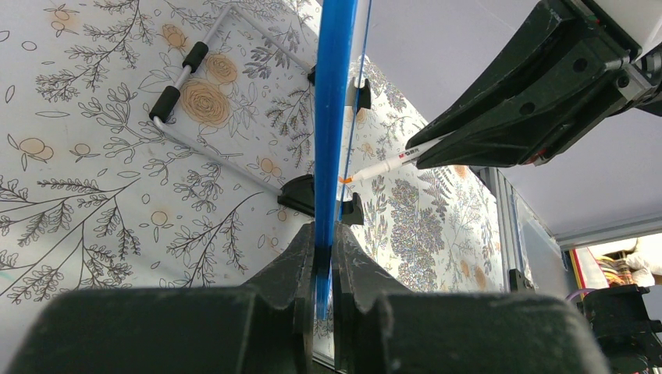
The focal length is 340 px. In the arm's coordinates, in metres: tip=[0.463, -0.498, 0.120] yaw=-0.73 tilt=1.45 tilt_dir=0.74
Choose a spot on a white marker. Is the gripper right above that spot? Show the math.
White marker: pixel (410, 155)
Going straight down, the gripper lands at: (227, 279)
Error right in the picture ≈ 0.081 m
Error up in the picture ≈ 0.085 m
Picture right, in the arm's axes = (cos(yaw), sin(yaw)) = (cos(-0.73), sin(-0.73)) = (0.745, -0.667)
Picture up, in the arm's axes = (-sin(yaw), cos(yaw)) = (0.667, 0.745)
Move = error right × picture right + error up × picture up = 0.081 × (0.745, -0.667) + 0.085 × (0.667, 0.745) = (0.117, 0.009) m
New position = tip + move = (0.463, -0.498) + (0.117, 0.009) = (0.580, -0.489) m
Distance to move = √(0.117² + 0.009²) = 0.117 m
Lined up (within 0.02 m)? 0.117 ≥ 0.02, so no
